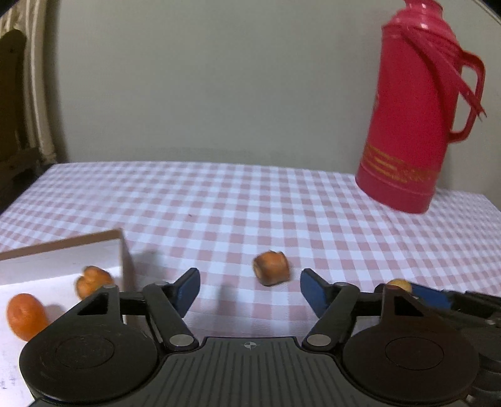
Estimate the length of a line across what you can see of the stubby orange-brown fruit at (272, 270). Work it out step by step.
Actual size ≈ 3.0 cm
Edges: (266, 251), (277, 284)
Size in the image = √((277 − 266)² + (284 − 251)²) = 35 px
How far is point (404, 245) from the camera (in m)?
0.246
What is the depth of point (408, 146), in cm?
26.9
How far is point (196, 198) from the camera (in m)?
0.311
